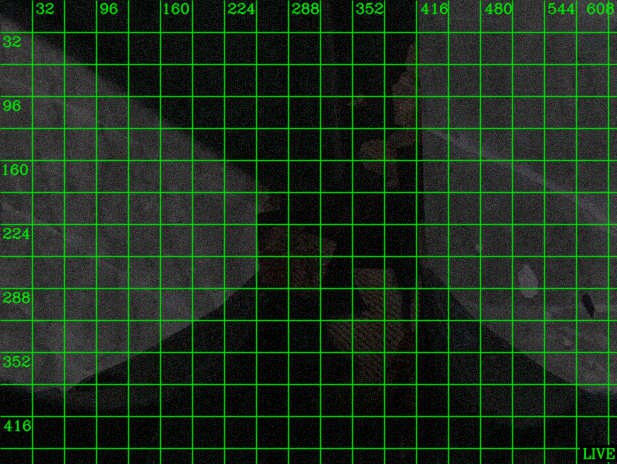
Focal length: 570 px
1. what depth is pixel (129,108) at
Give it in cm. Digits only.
17.5
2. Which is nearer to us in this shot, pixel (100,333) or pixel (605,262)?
pixel (605,262)
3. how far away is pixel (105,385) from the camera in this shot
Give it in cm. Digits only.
7.7
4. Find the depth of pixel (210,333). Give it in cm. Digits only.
9.9
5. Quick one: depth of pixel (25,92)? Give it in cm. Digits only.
18.3
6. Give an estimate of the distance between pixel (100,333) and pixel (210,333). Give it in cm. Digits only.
8.4
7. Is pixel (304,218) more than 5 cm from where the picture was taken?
yes
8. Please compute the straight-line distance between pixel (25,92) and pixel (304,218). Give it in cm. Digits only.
11.0
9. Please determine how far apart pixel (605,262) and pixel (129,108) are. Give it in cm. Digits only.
14.1
